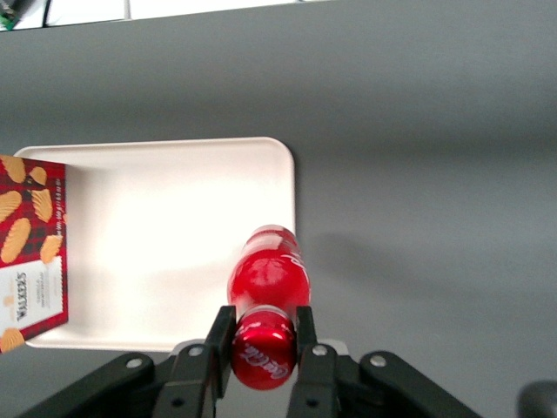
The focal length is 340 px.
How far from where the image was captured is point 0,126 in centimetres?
45.0

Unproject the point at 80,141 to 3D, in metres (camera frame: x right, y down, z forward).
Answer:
(-0.267, -0.090, 0.440)

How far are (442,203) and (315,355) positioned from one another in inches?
13.80

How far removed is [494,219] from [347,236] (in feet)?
0.572

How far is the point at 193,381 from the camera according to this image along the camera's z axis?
9.6 centimetres

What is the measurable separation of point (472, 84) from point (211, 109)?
318 millimetres

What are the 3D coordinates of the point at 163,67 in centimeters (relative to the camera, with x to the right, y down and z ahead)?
(-15.3, -18.3, 42.9)

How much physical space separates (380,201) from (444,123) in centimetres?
12.0

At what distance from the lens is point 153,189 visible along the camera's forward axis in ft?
1.419

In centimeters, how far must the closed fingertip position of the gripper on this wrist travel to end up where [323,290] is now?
27.0

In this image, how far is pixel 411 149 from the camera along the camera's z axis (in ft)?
1.321

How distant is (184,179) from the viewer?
0.428 m

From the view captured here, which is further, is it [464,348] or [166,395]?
[464,348]

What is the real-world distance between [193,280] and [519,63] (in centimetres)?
47.4

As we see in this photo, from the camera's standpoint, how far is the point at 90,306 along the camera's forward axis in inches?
17.43

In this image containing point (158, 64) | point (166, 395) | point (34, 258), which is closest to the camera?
point (166, 395)

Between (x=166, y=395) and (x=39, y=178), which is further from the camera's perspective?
(x=39, y=178)

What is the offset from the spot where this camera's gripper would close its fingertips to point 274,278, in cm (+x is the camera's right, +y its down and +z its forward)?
(0.6, -1.7, 2.1)

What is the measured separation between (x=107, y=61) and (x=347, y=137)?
12.89 inches

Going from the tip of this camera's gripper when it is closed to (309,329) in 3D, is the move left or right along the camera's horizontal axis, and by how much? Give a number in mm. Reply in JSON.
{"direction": "right", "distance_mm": 20}

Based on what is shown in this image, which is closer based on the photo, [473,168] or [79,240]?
[473,168]

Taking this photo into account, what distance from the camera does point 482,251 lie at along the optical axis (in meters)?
0.397

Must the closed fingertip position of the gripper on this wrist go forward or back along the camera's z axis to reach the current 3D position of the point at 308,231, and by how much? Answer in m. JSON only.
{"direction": "forward", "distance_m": 0.260}

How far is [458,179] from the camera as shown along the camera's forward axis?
15.67 inches

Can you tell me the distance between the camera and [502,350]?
0.396 meters

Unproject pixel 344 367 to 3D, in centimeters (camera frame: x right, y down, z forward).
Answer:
(1.9, 5.0, 10.5)

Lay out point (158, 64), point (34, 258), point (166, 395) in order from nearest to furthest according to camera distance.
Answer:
point (166, 395) < point (34, 258) < point (158, 64)
